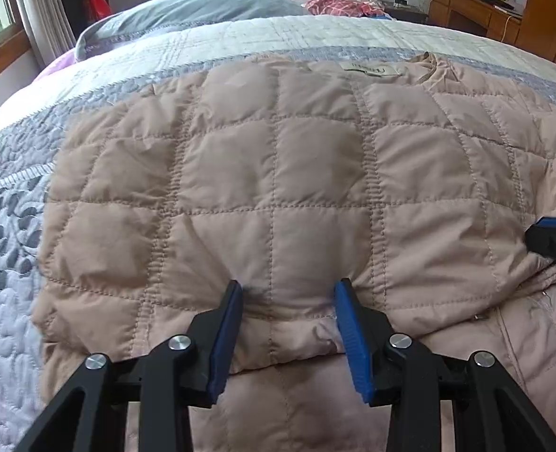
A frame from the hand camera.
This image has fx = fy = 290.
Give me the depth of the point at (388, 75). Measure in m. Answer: 0.237
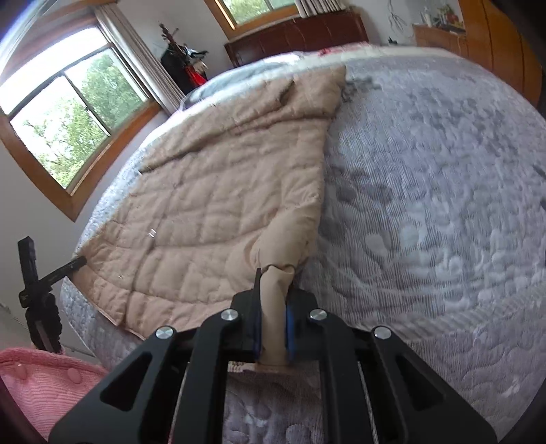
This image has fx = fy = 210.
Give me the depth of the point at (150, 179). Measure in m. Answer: 0.404
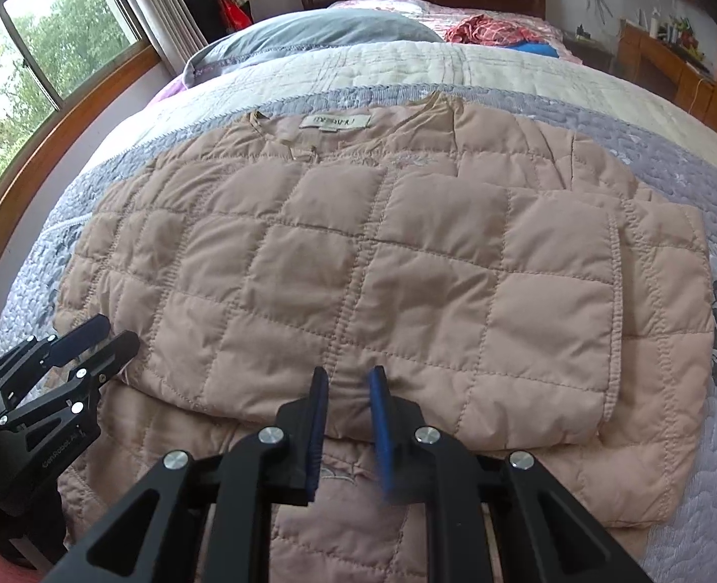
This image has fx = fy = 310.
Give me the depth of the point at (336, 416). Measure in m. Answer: 0.118
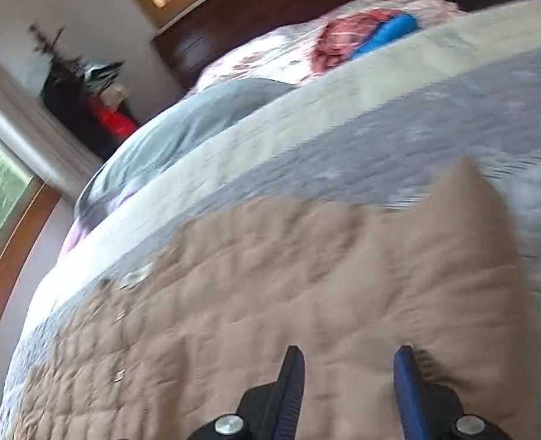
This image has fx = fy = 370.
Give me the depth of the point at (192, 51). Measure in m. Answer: 2.436
